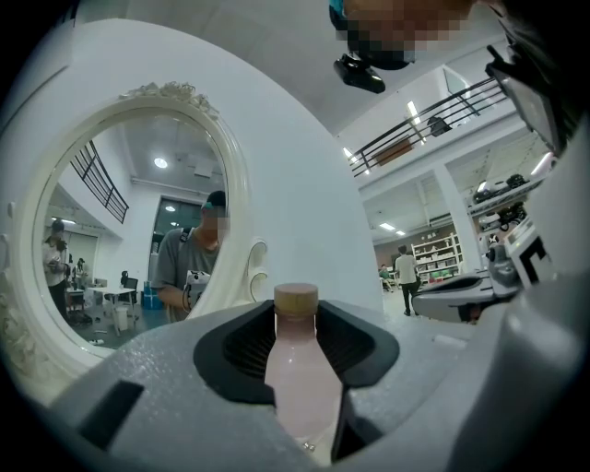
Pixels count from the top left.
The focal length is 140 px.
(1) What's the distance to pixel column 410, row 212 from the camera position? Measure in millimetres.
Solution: 3561
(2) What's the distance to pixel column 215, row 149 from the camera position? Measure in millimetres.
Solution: 295
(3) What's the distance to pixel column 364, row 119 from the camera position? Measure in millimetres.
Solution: 3227
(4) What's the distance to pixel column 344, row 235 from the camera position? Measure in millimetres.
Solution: 584
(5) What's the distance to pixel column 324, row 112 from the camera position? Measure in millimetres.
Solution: 3316
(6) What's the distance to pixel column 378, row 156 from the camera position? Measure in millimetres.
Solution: 2724
